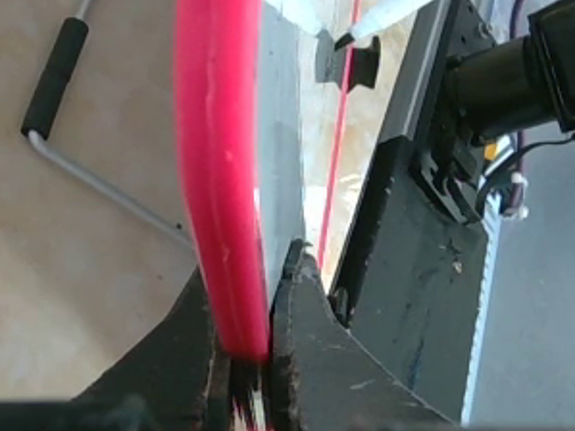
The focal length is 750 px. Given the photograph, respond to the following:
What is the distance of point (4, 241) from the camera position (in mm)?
253

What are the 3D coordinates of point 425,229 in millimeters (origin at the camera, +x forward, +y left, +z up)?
(480, -87, -9)

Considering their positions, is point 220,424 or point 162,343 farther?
point 162,343

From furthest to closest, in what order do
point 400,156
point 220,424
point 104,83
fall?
point 400,156, point 104,83, point 220,424

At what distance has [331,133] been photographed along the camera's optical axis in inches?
16.51

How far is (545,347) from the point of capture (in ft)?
1.948

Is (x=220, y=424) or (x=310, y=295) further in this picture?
(x=310, y=295)

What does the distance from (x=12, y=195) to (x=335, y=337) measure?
19.0cm

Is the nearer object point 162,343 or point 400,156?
point 162,343

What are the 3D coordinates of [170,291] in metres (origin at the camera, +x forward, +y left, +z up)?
(0.309, 0.048, -0.031)

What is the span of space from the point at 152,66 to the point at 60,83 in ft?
0.176

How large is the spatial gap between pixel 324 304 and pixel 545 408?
1.657ft

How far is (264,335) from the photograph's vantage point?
9.6cm

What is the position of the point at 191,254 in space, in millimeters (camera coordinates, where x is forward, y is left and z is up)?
(323, 41, -17)

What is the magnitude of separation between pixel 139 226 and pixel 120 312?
0.036m

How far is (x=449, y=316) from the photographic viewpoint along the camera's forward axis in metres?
0.480

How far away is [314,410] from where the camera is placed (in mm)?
76

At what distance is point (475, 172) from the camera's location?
532mm

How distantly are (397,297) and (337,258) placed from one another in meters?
0.051

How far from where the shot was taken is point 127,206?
0.298 metres

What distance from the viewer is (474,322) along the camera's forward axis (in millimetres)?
504

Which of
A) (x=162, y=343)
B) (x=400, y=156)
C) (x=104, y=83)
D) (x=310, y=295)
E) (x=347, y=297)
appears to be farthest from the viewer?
(x=400, y=156)

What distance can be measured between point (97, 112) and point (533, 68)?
0.931ft
